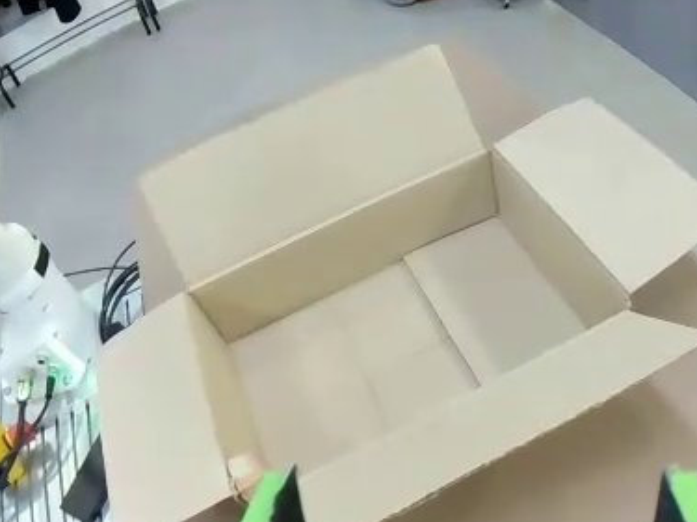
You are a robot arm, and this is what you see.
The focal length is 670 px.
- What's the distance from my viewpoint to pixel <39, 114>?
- around 136.3 in
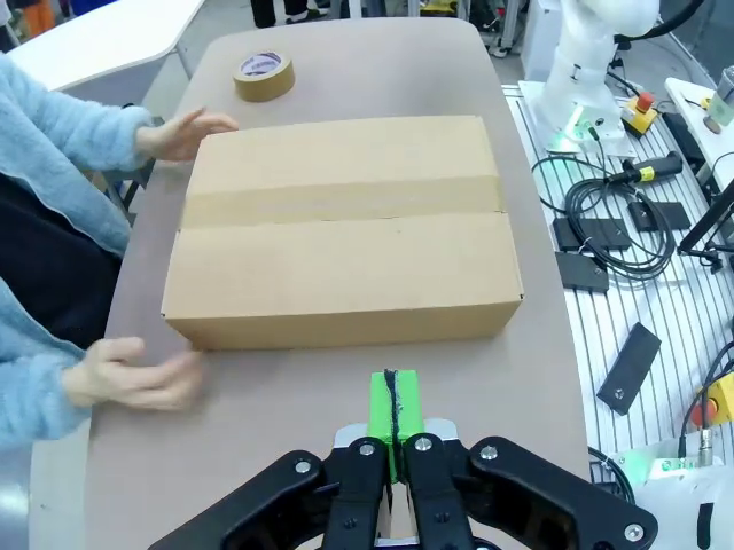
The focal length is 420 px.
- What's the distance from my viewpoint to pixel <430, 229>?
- around 15.9 in
